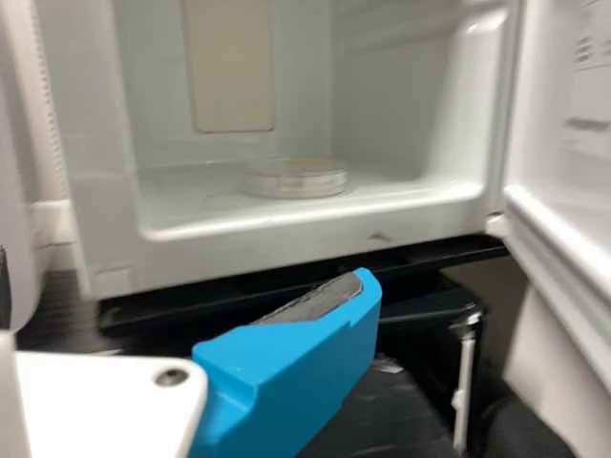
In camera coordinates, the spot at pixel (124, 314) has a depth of 24.6 centimetres.
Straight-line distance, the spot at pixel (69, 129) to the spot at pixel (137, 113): 27.4 centimetres.
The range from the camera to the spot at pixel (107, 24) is 20.7 centimetres.
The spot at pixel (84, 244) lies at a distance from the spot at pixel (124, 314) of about 4.6 centimetres.
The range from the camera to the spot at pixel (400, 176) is 41.2 centimetres.
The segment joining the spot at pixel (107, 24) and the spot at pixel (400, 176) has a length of 28.1 centimetres.
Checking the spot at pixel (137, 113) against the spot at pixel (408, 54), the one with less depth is the spot at pixel (408, 54).
